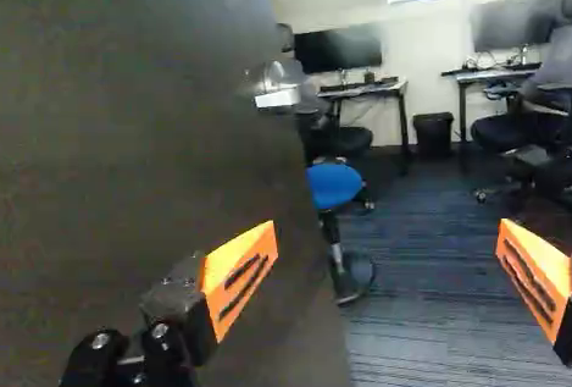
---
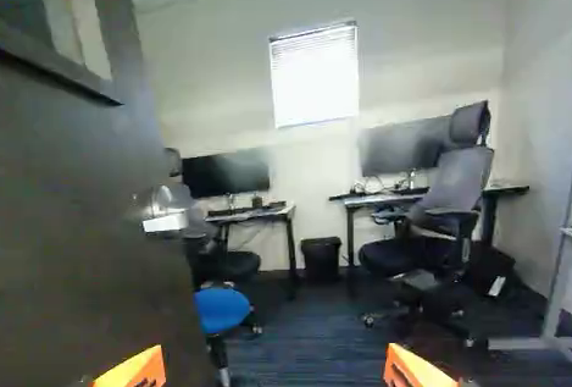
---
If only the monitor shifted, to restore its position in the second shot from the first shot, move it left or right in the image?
left

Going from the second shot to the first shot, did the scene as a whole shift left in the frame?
no

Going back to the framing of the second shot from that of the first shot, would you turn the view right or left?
right

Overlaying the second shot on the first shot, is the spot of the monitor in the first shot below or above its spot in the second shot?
above

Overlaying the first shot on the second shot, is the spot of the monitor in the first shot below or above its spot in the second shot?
above

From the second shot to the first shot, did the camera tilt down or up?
down

